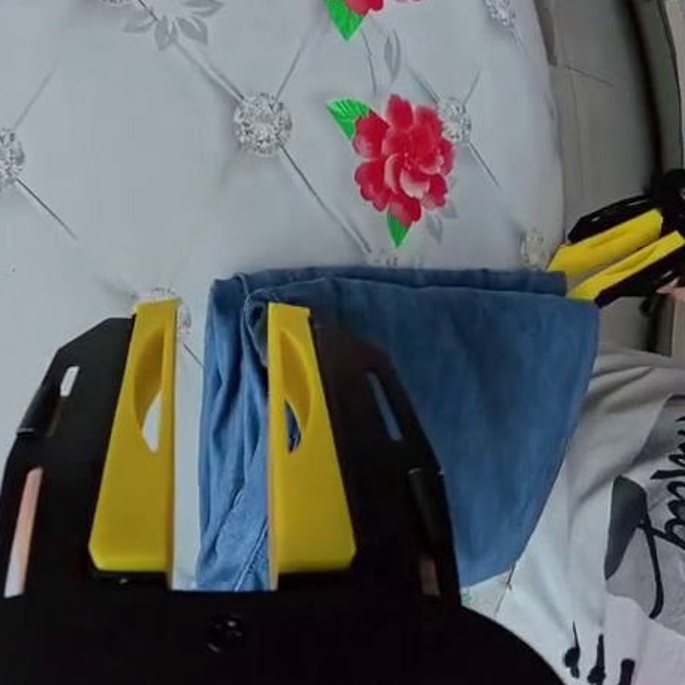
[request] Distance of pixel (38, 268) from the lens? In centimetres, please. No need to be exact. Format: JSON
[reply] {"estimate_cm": 17}
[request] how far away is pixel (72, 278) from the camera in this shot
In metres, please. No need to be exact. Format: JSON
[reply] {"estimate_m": 0.18}
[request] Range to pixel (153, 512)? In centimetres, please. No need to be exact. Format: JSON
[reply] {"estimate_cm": 6}
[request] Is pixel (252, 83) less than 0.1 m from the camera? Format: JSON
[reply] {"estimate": false}
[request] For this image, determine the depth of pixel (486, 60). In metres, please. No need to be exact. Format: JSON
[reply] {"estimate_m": 0.28}
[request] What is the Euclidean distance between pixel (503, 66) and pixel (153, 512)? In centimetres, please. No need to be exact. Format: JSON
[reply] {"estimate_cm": 37}
